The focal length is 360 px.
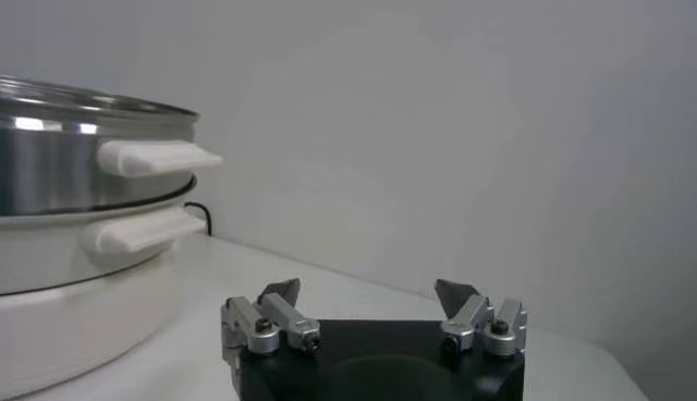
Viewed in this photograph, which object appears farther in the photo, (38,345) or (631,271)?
(631,271)

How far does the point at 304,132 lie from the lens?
56.5 cm

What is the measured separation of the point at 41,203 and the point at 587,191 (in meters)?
0.573

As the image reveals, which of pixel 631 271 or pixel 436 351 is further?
pixel 631 271

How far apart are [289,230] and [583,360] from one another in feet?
1.516

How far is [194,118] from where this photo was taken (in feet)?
1.113

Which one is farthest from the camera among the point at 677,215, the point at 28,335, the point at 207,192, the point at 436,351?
the point at 207,192

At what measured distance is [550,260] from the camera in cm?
50.4

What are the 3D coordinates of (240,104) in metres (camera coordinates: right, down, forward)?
(-0.185, -0.161, 0.585)

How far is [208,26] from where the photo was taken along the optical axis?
1.894 ft

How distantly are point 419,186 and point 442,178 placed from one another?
36 mm

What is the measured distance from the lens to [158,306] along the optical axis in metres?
0.350

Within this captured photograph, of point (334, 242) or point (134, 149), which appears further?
point (334, 242)

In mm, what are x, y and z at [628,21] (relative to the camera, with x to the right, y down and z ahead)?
(336, -220, 430)

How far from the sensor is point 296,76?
552mm

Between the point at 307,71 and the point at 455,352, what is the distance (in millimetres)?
491

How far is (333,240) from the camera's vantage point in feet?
1.921

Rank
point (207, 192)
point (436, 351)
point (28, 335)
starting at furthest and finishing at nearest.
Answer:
1. point (207, 192)
2. point (28, 335)
3. point (436, 351)

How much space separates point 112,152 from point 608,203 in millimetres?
557

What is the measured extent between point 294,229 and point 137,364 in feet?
1.026

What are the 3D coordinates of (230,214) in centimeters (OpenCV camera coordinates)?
(-21.6, 2.1, 62.8)

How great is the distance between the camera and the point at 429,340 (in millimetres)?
155

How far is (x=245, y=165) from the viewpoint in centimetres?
60.3
